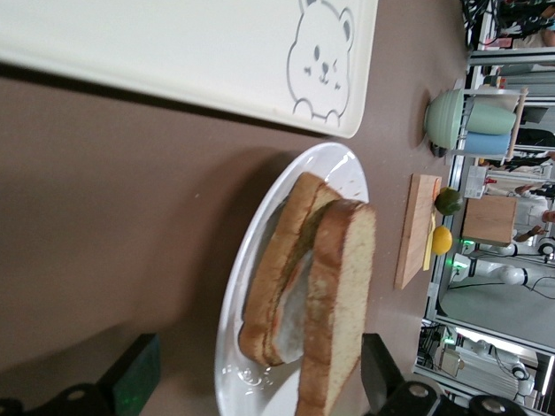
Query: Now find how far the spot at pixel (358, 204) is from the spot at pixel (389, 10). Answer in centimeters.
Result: About 29.3 centimeters.
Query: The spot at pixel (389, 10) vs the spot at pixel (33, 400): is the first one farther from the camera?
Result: Yes.
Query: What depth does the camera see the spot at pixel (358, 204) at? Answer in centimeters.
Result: About 22.9 centimeters.
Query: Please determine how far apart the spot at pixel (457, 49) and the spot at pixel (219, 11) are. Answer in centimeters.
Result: About 93.4 centimeters.
